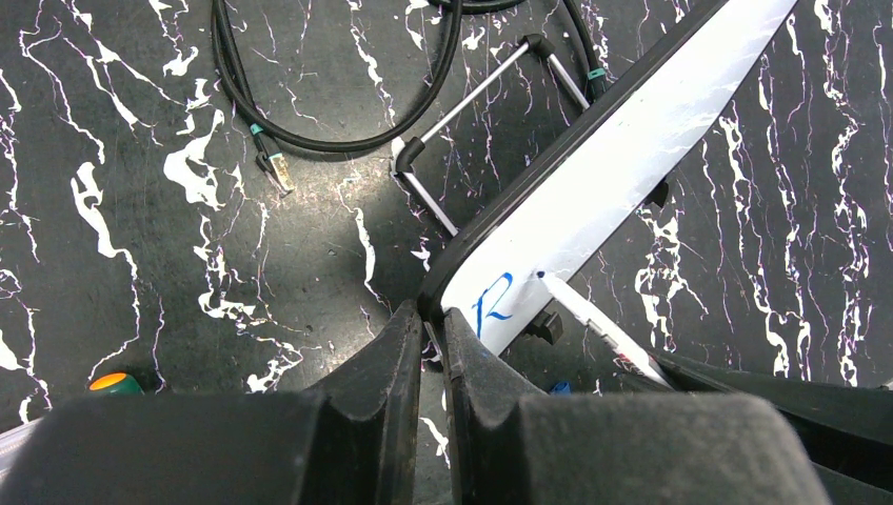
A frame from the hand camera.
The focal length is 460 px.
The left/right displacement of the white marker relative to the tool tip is 72 millimetres to the right.
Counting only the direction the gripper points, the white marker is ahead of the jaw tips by 30 millimetres.
